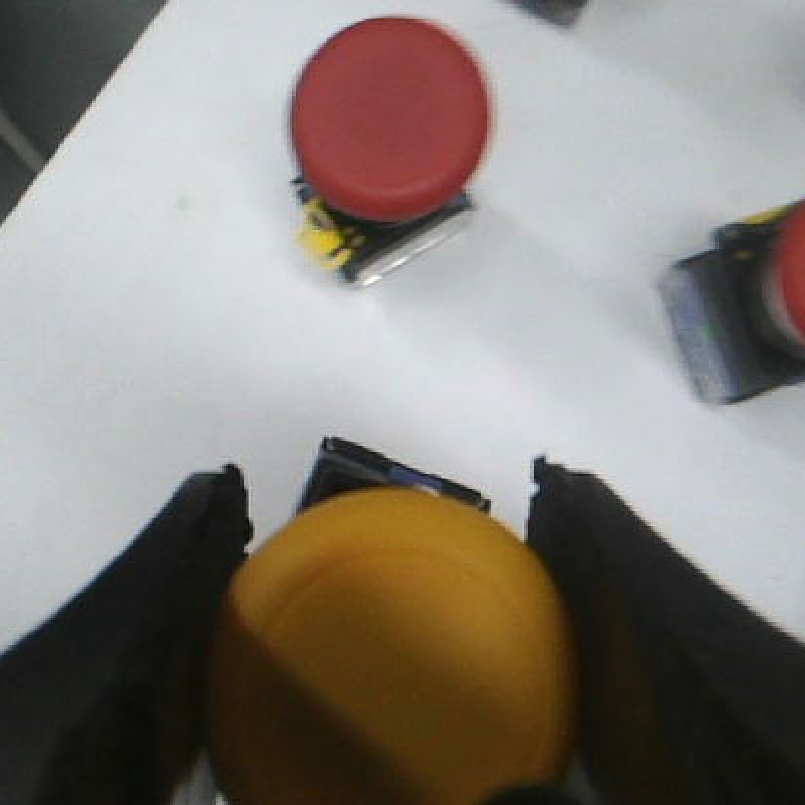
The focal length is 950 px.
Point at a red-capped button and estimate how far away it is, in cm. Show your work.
Pixel: (388, 108)
Edges: (390, 18), (390, 221)
Span in the image = 221 - 18 = 203 px
Physical span ≈ 3.7 cm
Distance from the camera = focal length × physical span / span in the image = 950 × 3.7 / 203 = 17.3 cm
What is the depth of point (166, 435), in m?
0.240
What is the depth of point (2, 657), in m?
0.079
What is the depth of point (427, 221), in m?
0.214
